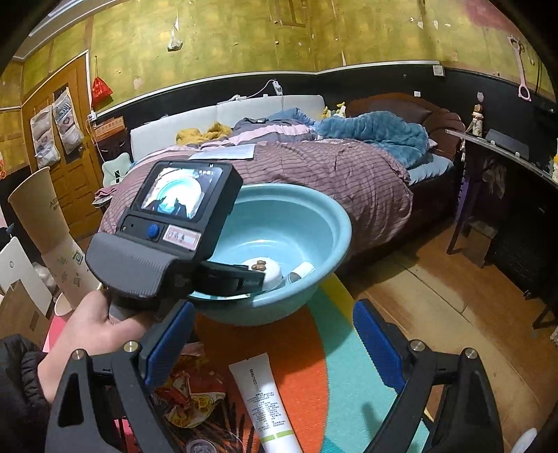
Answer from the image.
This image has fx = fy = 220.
- What's the z-distance of the white tube at pixel [265, 401] from the camera?
- Close to 159 mm.
- Can you tell me whether the spot at [328, 403] or the basin at pixel [334, 216] is closer to the camera?
- The spot at [328, 403] is in front.
- For the log: distance between the crumpled snack wrapper at pixel [188, 394] and the spot at [184, 240]?
- approx 139 mm
